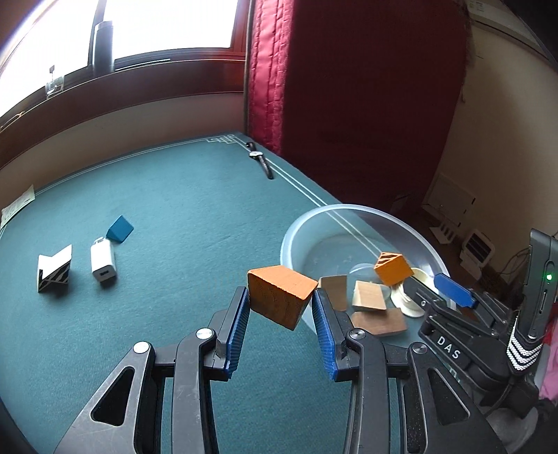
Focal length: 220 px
Depth estimate for the spot at pixel (x=155, y=146), please.
=> Depth: 46.2cm.
Going by depth from the camera, is the spot at pixel (x=200, y=266) the nearer one relative to the spot at pixel (x=428, y=138)?
=> Yes.
From the camera's point of view, which is nearer: the spot at pixel (x=257, y=133) or the spot at pixel (x=114, y=219)?
=> The spot at pixel (x=114, y=219) is the nearer one.
Find the difference in distance from the camera, the spot at pixel (x=98, y=183) versus the spot at pixel (x=397, y=334).
=> Around 13.1cm deeper.
I need the actual distance from the spot at pixel (x=428, y=138) to the spot at pixel (x=397, y=334), not the on-screen one.
=> ~126.8cm
